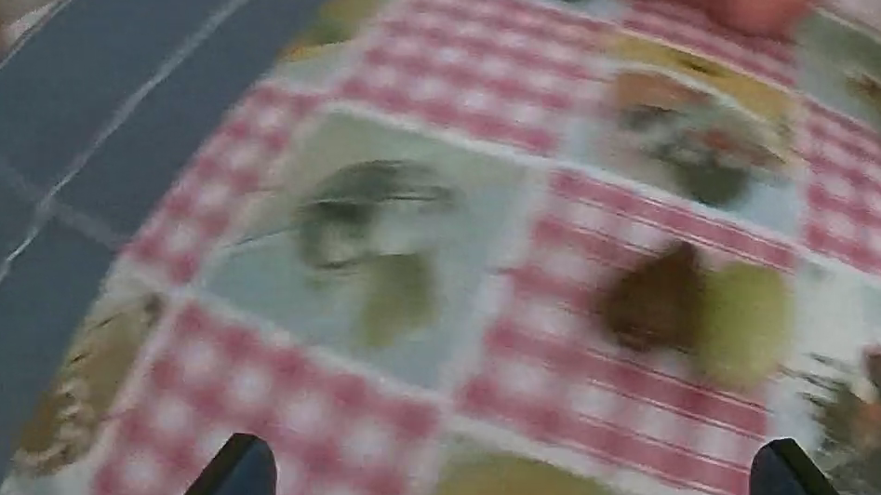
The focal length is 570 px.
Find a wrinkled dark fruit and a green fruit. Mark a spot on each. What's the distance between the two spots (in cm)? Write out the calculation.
Wrinkled dark fruit: at (655, 303), depth ≈ 20.7 cm
Green fruit: at (748, 299), depth ≈ 20.0 cm
Gap in the image plane ≈ 3.5 cm
Depth gap = 20.7 − 20.0 = 0.7 cm
Distance = √(gap in the image plane² + depth gap²) = √(3.5² + 0.7²) = 3.6 cm
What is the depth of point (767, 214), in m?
0.260
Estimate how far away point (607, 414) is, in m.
0.212
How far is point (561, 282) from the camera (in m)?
0.239
